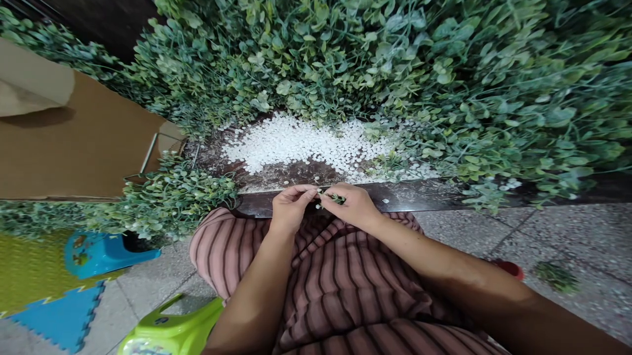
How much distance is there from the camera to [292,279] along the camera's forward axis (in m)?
0.260

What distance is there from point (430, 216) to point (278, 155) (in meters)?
0.599

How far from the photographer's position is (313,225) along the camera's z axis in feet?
1.385

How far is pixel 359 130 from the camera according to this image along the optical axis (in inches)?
12.88

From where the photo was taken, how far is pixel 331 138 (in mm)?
332

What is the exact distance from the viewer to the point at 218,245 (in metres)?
0.267

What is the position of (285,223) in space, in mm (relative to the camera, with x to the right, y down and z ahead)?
(-38, 94, 238)

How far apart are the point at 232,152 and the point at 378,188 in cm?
36.0

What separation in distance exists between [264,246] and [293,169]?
200 mm

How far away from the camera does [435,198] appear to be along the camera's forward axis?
263mm

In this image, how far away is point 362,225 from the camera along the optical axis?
23.1 centimetres

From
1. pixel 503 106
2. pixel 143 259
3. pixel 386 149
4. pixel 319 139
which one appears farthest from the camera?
pixel 143 259

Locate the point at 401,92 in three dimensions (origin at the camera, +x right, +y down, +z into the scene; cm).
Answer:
(13.1, -16.5, 22.4)

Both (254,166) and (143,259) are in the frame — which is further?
(143,259)

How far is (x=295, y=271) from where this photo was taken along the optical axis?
0.912ft

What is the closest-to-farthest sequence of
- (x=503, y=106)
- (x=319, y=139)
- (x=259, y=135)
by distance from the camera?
(x=503, y=106), (x=319, y=139), (x=259, y=135)

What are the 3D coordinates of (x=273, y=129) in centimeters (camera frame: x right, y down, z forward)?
(-9.2, -15.8, 37.9)

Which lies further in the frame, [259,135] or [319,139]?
[259,135]

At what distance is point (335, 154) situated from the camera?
0.323 m

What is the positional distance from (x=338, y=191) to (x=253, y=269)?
191mm

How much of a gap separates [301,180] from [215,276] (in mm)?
263

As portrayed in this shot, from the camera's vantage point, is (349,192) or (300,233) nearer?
(349,192)

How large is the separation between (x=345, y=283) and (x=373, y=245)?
0.124 meters
